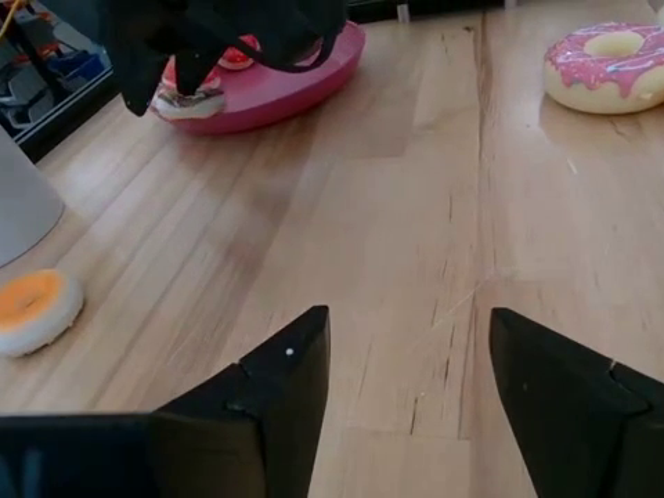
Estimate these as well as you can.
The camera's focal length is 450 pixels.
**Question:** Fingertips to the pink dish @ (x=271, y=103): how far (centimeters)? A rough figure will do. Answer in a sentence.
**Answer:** The straight-line distance between the gripper tips and the pink dish @ (x=271, y=103) is 28 cm.

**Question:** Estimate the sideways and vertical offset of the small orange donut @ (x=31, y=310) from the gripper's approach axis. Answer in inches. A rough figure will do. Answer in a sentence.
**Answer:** In the gripper frame, pointing the fingers straight at the small orange donut @ (x=31, y=310) calls for a shift of 7 in to the left and 2 in down.

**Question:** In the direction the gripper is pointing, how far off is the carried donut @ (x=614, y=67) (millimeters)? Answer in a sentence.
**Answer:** Looking down the gripper's axis, the fingertips are behind the carried donut @ (x=614, y=67) by 182 mm.

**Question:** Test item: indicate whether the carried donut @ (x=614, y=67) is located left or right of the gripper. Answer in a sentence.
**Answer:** With respect to the fingers, the carried donut @ (x=614, y=67) is located on the right.

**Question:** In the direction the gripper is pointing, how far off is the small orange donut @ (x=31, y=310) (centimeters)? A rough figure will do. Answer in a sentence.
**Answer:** Only counting the approach direction, the small orange donut @ (x=31, y=310) is forward of the fingertip plane by 10 cm.

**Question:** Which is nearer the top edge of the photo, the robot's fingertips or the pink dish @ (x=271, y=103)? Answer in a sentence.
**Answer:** The pink dish @ (x=271, y=103) is nearer the top of the photo than the robot's fingertips.

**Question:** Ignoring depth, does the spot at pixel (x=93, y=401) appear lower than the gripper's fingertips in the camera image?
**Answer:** Yes.

